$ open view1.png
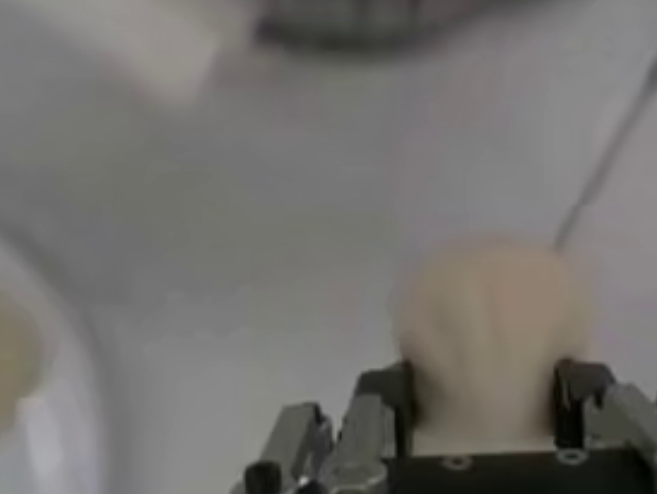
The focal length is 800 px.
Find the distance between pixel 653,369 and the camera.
From the lens, pixel 653,369 is about 0.602 meters away.
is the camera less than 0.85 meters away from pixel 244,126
Yes.
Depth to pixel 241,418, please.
In camera coordinates, pixel 241,418 has a depth of 0.506 meters.
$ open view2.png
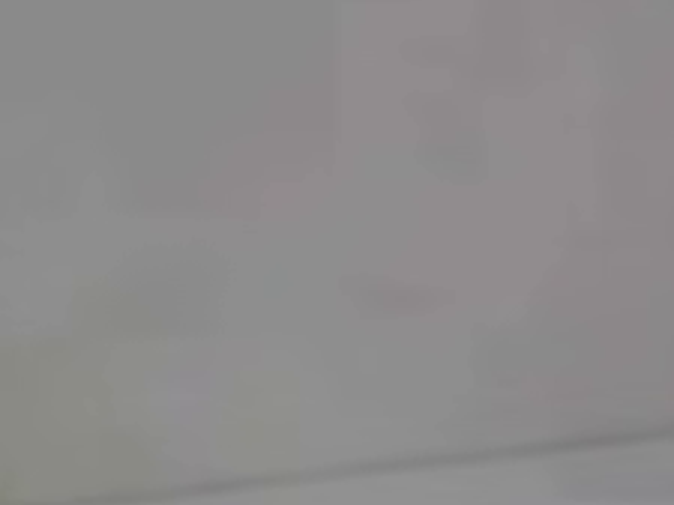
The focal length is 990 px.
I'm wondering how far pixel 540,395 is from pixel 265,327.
The actual distance between pixel 265,327 and pixel 540,395 is close to 0.213 meters.
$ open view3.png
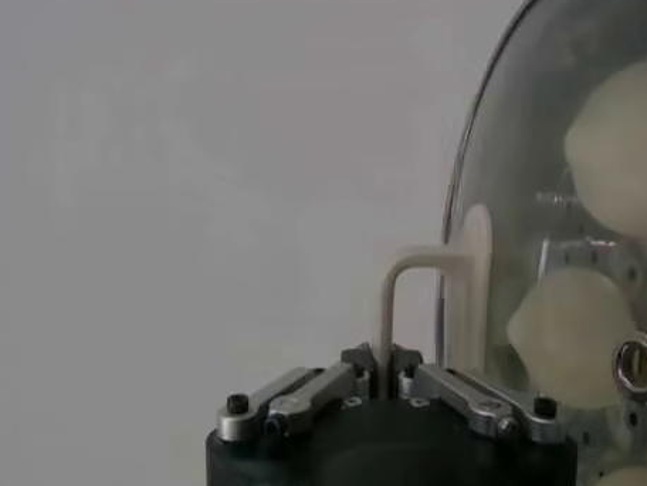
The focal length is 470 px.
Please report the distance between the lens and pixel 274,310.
Pixel 274,310 appears at a camera distance of 0.488 meters.
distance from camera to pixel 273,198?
The depth of pixel 273,198 is 0.494 meters.
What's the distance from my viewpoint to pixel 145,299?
Relative to the camera, pixel 145,299 sits at a depth of 0.480 meters.
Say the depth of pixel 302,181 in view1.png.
From the lens, pixel 302,181 in view1.png is about 0.499 meters away.
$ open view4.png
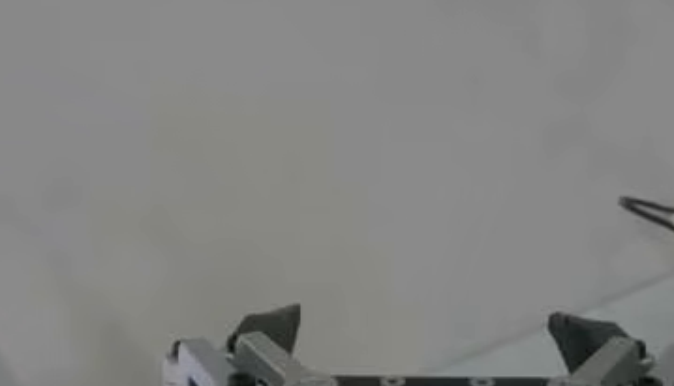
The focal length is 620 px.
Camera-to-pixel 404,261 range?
The depth of pixel 404,261 is 0.717 meters.
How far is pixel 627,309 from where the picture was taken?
The distance between the lens and pixel 627,309 is 0.679 meters.
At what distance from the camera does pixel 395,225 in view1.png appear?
The depth of pixel 395,225 in view1.png is 0.524 meters.
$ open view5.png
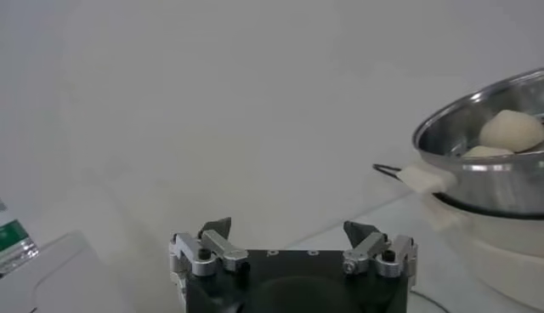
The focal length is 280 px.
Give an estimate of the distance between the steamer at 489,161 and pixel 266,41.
Going straight from the steamer at 489,161 to pixel 266,41 covers 0.477 meters.
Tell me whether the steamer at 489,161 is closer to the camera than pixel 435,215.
Yes.
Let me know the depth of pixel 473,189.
Pixel 473,189 has a depth from the camera of 0.336 meters.
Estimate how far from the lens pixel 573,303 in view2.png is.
Measured from the camera, pixel 573,303 in view2.png is 0.722 meters away.
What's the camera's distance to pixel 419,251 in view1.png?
Measured from the camera, pixel 419,251 in view1.png is 0.533 meters away.
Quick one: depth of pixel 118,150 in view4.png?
The image puts pixel 118,150 in view4.png at a depth of 0.715 meters.
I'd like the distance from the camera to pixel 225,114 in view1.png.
Pixel 225,114 in view1.png appears at a camera distance of 0.479 meters.
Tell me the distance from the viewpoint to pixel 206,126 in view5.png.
Pixel 206,126 in view5.png has a depth from the camera of 0.664 meters.
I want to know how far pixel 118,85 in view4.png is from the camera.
The depth at pixel 118,85 in view4.png is 0.694 meters.
